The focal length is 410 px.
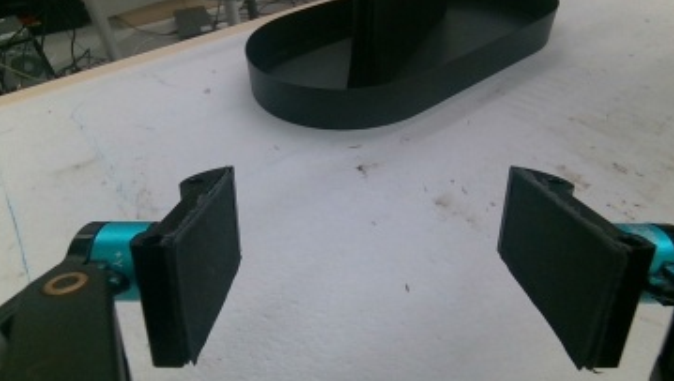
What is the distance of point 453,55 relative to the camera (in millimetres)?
348

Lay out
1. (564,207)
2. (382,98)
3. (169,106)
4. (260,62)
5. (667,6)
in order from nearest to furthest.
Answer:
(564,207)
(382,98)
(169,106)
(260,62)
(667,6)

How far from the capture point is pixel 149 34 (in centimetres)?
211.6

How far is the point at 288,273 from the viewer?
0.188 meters

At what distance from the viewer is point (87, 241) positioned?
0.079 metres

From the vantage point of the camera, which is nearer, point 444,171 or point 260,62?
point 444,171

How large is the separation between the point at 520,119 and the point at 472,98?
0.039 metres

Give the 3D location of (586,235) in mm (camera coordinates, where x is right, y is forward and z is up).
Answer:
(49, 79, -9)

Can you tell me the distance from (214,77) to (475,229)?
246mm

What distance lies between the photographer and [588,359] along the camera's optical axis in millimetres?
77

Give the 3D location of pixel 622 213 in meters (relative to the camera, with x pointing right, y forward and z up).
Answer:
(0.144, 0.205, -0.011)

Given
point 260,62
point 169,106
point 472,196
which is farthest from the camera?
point 260,62

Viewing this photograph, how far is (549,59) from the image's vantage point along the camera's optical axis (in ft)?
1.101

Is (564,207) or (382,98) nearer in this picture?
(564,207)

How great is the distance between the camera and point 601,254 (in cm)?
7.5

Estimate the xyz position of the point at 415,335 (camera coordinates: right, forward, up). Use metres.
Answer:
(0.031, 0.163, -0.058)

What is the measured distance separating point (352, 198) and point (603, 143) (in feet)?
0.524

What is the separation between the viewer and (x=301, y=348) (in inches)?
6.32

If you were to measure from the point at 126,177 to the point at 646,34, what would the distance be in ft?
1.444

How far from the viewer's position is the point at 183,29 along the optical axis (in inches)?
82.11

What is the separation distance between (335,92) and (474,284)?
0.456 feet

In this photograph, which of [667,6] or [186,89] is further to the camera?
[667,6]

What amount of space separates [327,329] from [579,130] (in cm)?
20.6
